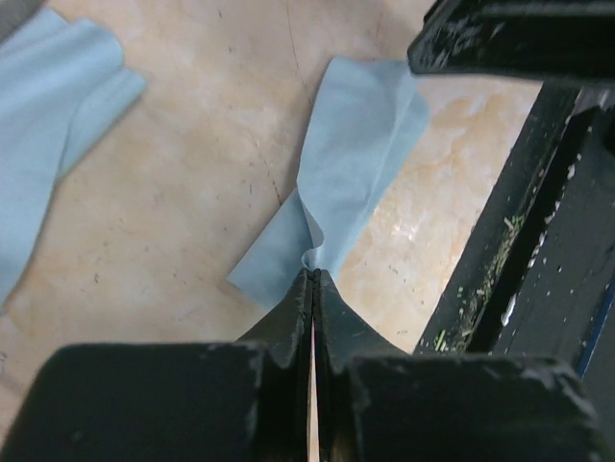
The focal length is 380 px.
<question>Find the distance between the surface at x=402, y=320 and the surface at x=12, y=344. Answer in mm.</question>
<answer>Around 172 millimeters</answer>
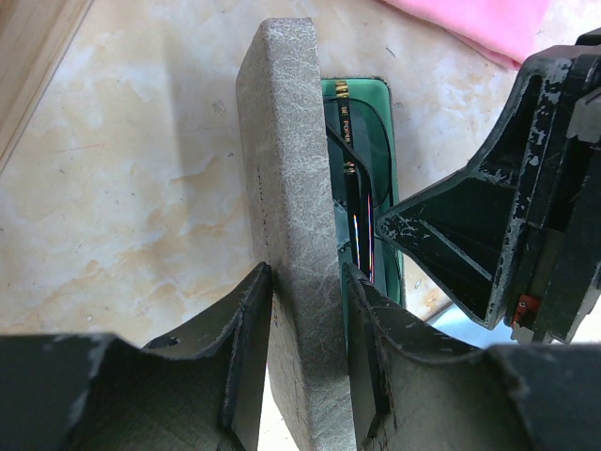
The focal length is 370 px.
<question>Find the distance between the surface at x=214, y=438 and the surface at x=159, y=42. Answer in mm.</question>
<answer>Around 183 millimeters</answer>
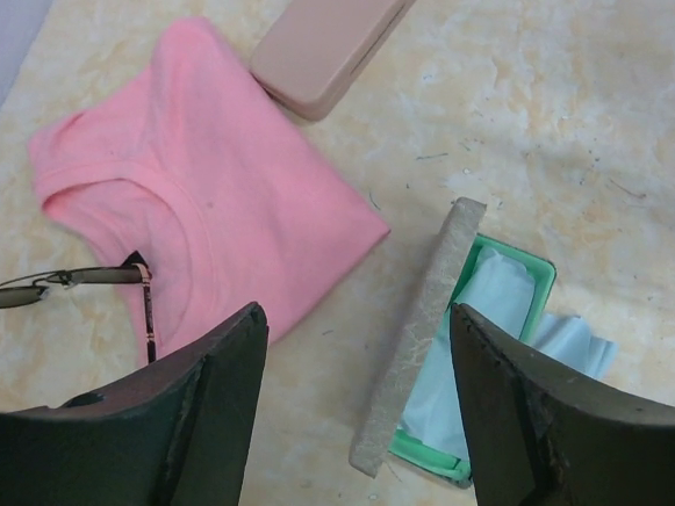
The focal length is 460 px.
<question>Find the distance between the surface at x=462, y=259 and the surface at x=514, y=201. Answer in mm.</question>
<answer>Around 112 millimeters</answer>
